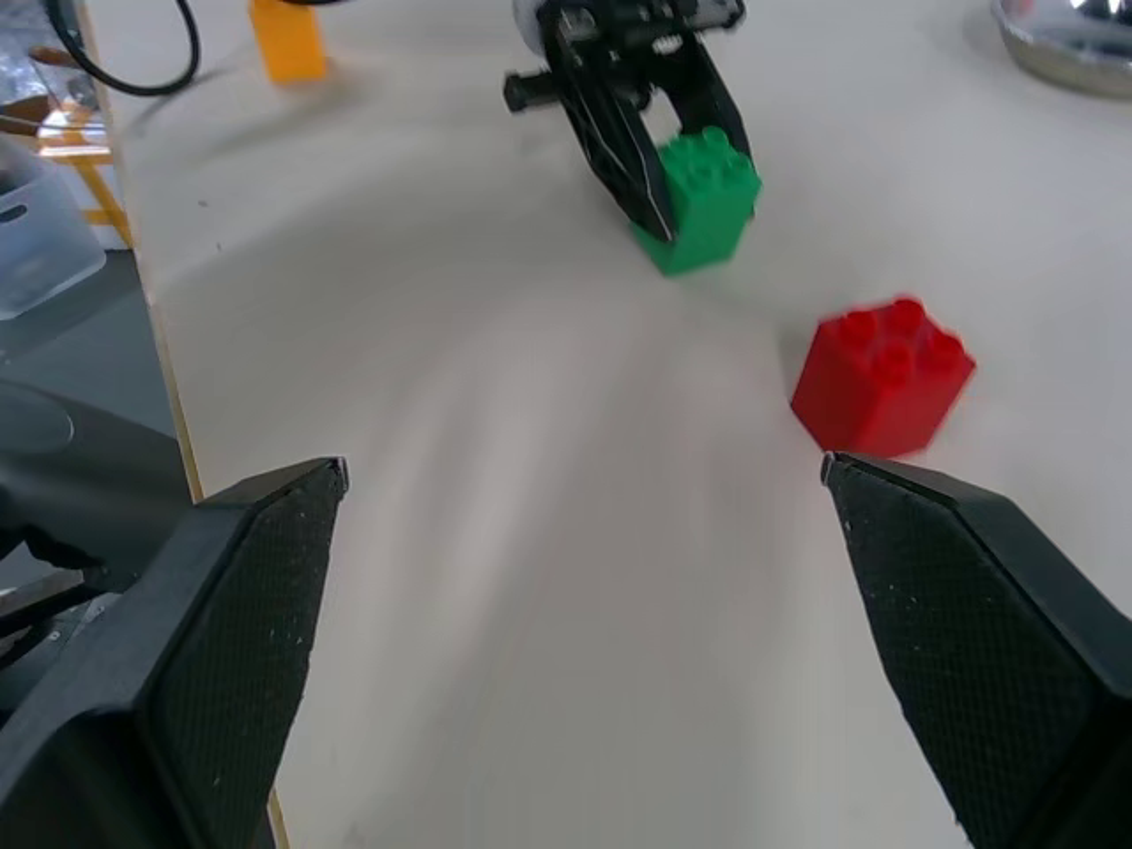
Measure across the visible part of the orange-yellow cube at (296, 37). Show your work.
True span ≈ 3.2 cm
Edges: (259, 48), (319, 31)
Span in pixels = √((319 - 259)² + (48 - 31)²) = 62 px
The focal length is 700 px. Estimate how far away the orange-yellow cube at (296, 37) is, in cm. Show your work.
Depth = focal length · true span / span in pixels = 700 · 3.2 / 62 = 36.1 cm
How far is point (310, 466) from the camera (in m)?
0.096
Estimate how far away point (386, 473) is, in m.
0.212
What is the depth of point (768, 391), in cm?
23.1
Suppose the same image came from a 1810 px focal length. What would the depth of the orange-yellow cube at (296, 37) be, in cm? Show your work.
Depth = focal length · true span / span in pixels = 1810 · 3.2 / 62 = 93.4 cm
